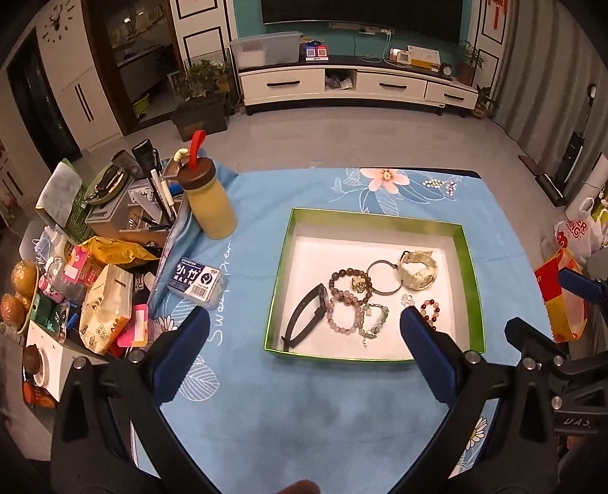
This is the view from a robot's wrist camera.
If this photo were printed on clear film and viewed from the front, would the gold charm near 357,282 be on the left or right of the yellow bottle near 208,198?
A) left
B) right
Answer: B)
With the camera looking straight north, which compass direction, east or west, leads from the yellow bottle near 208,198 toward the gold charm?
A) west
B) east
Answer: B)
